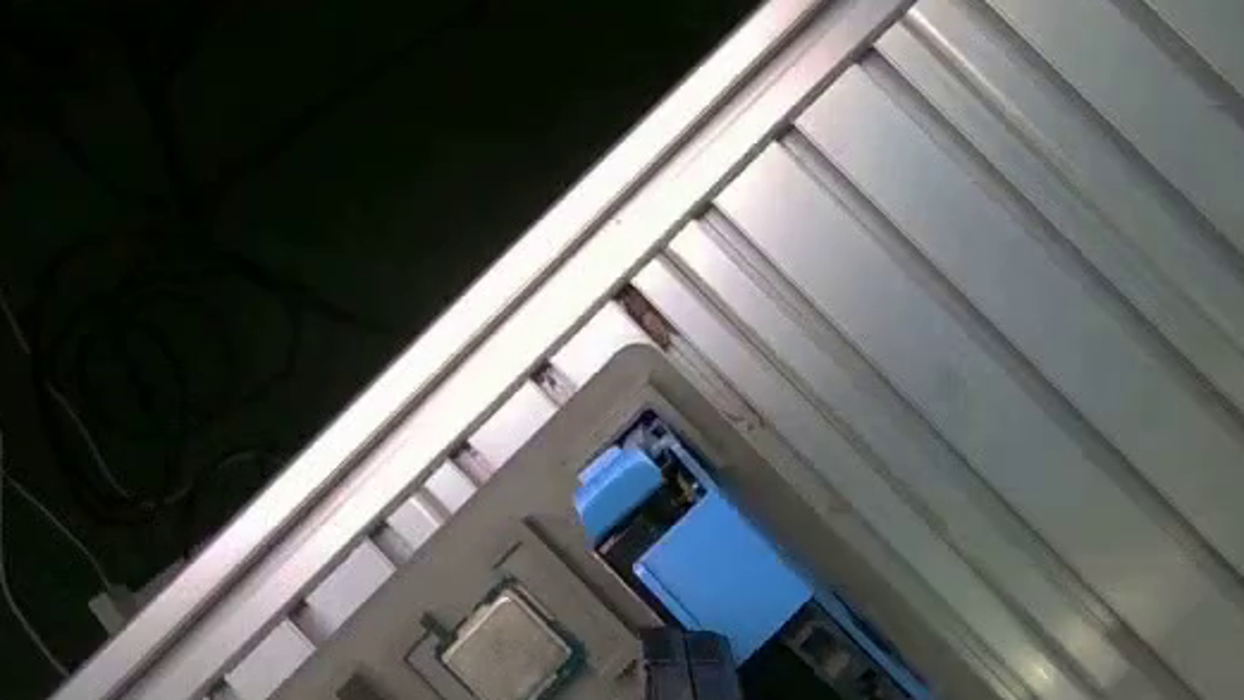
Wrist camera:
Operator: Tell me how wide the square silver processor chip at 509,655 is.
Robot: It's about 3.5cm across.
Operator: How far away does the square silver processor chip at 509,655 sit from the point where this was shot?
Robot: About 30.4cm.
